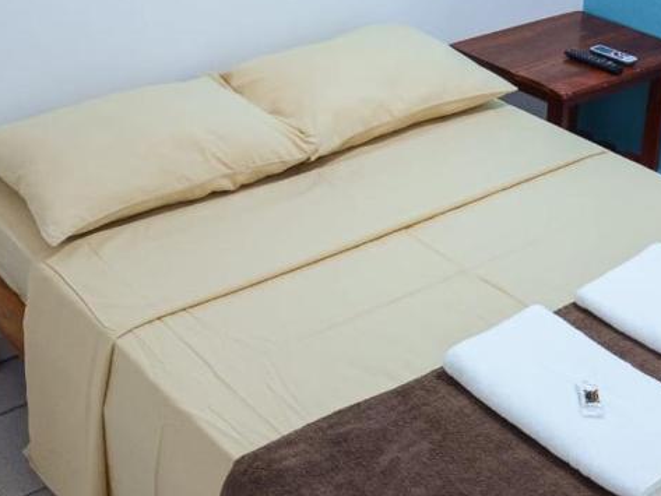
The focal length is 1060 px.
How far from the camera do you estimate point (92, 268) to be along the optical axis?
86.1 inches

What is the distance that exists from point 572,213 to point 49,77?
1.29m

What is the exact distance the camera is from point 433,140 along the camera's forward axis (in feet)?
8.89

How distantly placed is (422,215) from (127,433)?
31.4 inches

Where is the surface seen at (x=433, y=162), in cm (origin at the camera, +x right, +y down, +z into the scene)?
(25, -21, 260)

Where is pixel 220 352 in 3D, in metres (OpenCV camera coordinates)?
(-0.20, 0.19, 1.96)

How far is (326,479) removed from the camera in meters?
1.65

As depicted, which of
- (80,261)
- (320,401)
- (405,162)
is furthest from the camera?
(405,162)

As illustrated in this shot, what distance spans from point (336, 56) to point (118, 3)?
0.55 meters

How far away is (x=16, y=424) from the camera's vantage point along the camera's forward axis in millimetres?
2640

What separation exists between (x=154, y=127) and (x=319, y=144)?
396mm

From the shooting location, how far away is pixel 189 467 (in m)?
1.81

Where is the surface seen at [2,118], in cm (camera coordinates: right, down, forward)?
(-77, -31, 259)

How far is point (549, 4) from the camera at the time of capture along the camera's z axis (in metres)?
3.51

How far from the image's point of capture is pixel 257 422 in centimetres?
180

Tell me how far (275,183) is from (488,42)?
1137mm

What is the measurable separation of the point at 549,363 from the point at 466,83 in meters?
1.17

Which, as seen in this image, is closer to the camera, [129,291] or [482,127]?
[129,291]

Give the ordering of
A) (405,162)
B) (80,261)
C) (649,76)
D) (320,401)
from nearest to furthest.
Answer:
(320,401), (80,261), (405,162), (649,76)

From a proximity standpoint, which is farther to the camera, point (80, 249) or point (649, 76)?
point (649, 76)

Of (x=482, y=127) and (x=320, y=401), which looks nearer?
(x=320, y=401)

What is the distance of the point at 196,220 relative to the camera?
236 cm

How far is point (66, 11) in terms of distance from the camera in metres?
2.57
